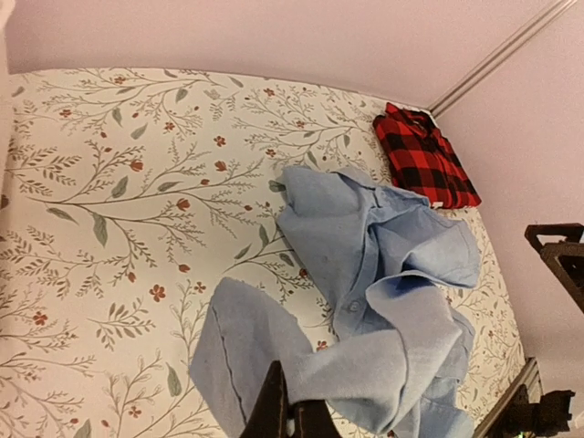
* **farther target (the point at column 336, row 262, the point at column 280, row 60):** the point at column 280, row 60
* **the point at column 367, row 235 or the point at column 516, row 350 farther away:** the point at column 516, row 350
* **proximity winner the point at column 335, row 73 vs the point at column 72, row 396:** the point at column 72, row 396
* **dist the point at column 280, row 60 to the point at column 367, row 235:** 0.337 metres
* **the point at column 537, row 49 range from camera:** 0.501 metres
